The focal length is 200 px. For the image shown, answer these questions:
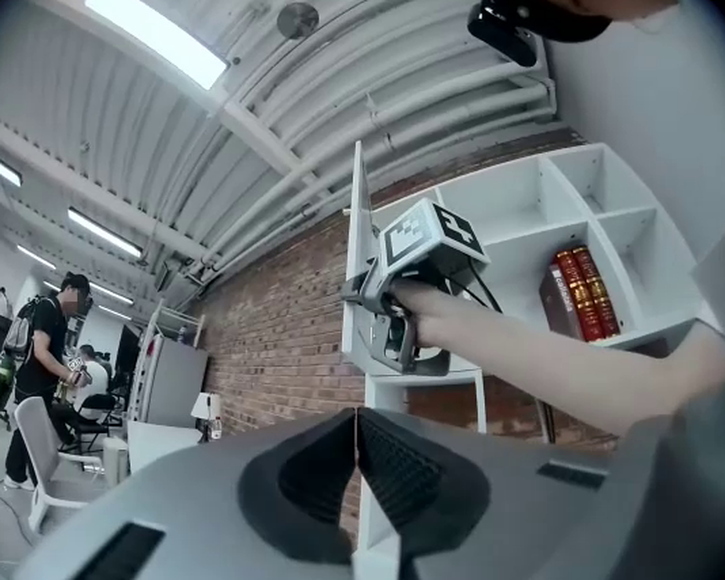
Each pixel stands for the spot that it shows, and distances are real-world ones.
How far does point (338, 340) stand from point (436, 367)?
0.873m

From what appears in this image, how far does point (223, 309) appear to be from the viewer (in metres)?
2.142

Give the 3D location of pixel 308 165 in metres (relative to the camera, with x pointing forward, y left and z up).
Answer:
(1.227, 0.345, 0.831)

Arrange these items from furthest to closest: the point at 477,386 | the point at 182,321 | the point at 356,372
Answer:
the point at 182,321, the point at 356,372, the point at 477,386

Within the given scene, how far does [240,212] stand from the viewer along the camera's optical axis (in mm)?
2013

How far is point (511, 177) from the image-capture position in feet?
2.030

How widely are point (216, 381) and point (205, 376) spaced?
340 millimetres

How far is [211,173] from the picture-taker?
1555 mm

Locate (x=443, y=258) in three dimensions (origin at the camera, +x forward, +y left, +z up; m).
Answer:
(0.176, -0.072, 0.028)

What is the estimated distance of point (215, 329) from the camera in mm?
2061

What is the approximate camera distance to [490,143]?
3.491 feet

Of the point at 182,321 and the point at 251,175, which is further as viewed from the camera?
the point at 182,321

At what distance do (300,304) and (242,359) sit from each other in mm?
752

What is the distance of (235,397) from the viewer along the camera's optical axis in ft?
4.344

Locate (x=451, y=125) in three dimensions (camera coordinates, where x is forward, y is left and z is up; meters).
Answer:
(0.973, -0.515, 0.954)

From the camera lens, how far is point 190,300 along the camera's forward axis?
311.4 centimetres

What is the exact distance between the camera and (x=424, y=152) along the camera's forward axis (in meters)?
1.146

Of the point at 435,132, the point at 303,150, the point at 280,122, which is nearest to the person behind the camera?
the point at 435,132

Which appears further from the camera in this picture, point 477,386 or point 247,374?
point 247,374

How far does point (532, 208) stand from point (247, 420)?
2.016 meters

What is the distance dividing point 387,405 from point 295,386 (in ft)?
2.374

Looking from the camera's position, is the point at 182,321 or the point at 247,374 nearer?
the point at 247,374

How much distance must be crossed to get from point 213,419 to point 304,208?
1704 millimetres
